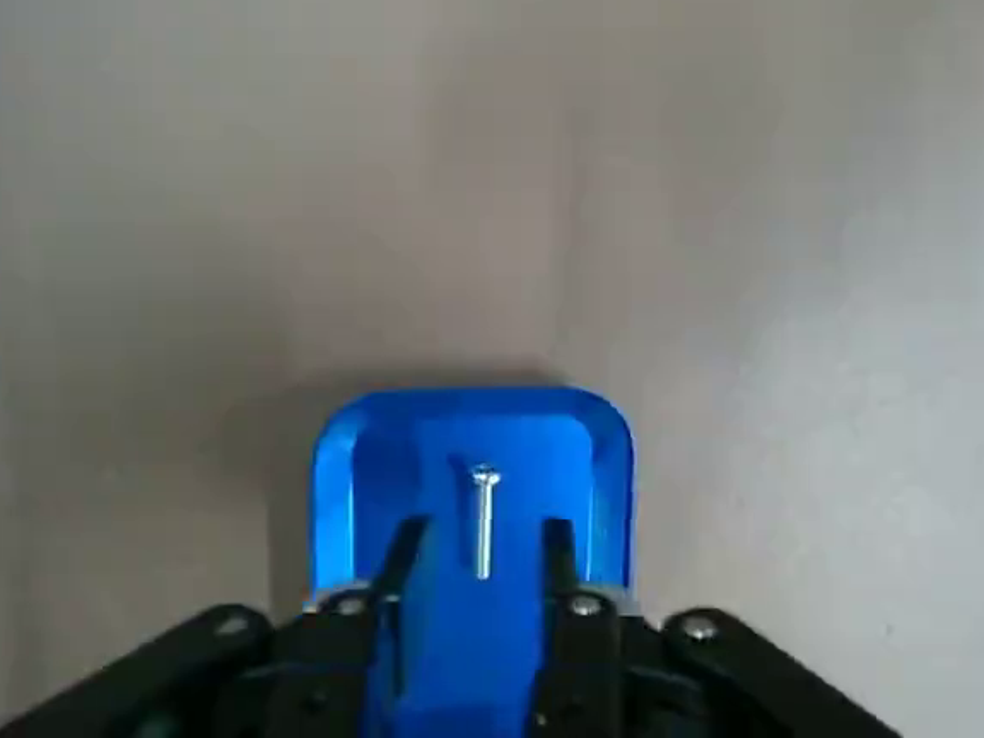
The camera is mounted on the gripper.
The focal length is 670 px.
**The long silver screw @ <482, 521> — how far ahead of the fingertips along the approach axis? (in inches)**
0.8 in

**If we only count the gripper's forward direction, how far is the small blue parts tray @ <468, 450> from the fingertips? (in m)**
0.022 m

